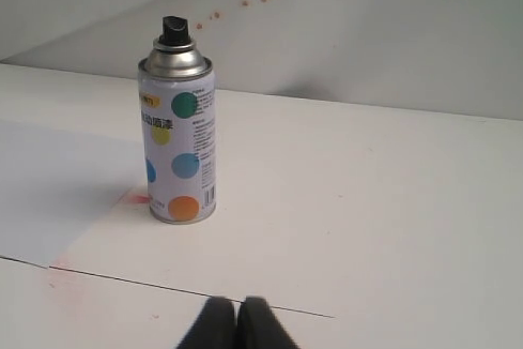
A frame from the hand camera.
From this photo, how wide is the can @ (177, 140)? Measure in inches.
approx. 2.3 in
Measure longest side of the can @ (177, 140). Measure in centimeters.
approx. 16.8 cm
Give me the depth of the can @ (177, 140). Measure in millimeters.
approx. 417 mm
